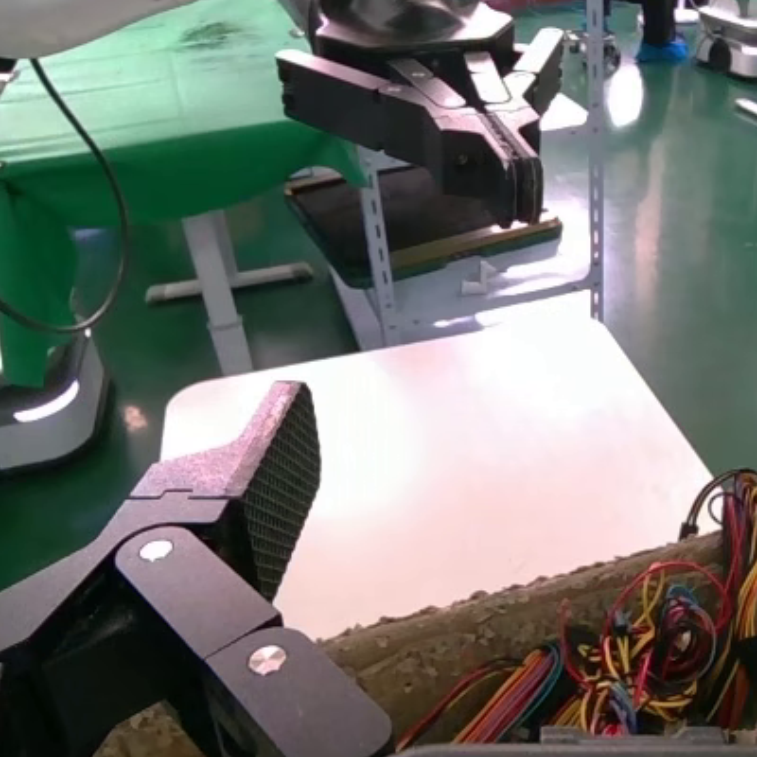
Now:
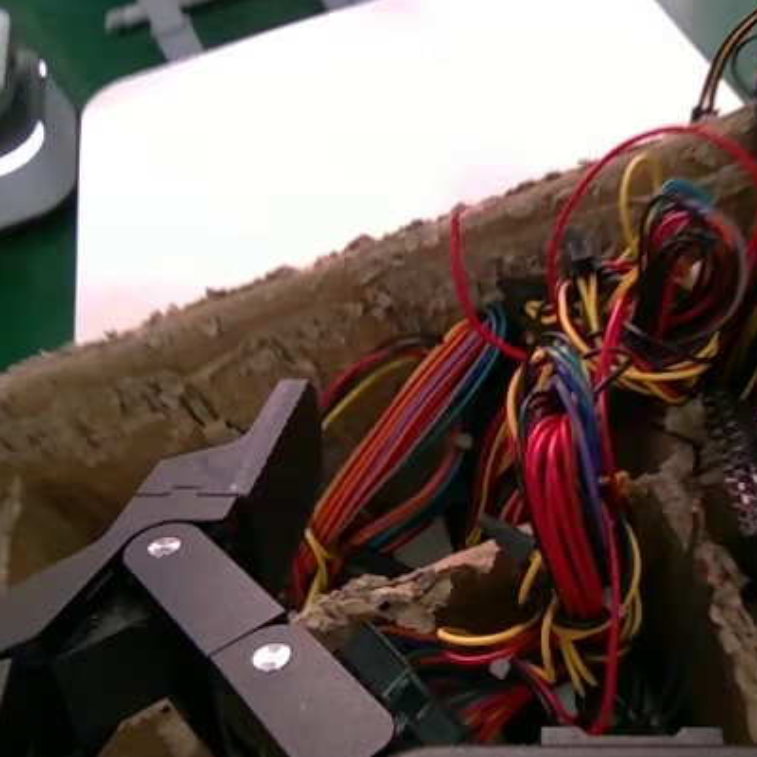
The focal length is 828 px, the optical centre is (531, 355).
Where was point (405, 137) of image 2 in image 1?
[437, 462]
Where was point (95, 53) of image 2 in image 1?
[131, 319]
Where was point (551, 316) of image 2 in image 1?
[596, 657]
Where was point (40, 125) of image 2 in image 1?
[76, 383]
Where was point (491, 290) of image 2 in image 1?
[553, 632]
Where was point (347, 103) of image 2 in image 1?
[390, 427]
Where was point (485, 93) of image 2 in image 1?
[503, 434]
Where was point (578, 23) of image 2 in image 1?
[578, 385]
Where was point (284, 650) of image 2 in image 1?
on the gripper
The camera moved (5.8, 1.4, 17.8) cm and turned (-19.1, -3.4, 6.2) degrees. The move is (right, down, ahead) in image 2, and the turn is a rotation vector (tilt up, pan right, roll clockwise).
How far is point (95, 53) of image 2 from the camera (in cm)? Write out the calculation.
Match in image 1: (131, 319)
Lens distortion: small
Corrected for the turn = (131, 319) rotated by (19.1, 3.4, -6.2) degrees = (150, 77)
Disparity in x = 150 - 95 = 55 px
Pixels from centre = 150 - 531 = -381 px
Depth = (focal length * move right - pixels from centre * move ahead) / disparity = (828 * 5.8 - (-381) * 17.8) / 55 = (4802.4 - (-6781.8)) / 55 = 11584.2 / 55 = 210.6 cm
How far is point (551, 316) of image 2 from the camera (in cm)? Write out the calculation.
Match in image 1: (596, 657)
Lens distortion: small
Corrected for the turn = (596, 657) rotated by (19.1, 3.4, -6.2) degrees = (657, 359)
Disparity in x = 657 - 551 = 106 px
Pixels from centre = 657 - 531 = 126 px
Depth = (focal length * move right - pixels from centre * move ahead) / disparity = (828 * 5.8 - 126 * 17.8) / 106 = (4802.4 - 2242.8) / 106 = 2559.6 / 106 = 24.1 cm
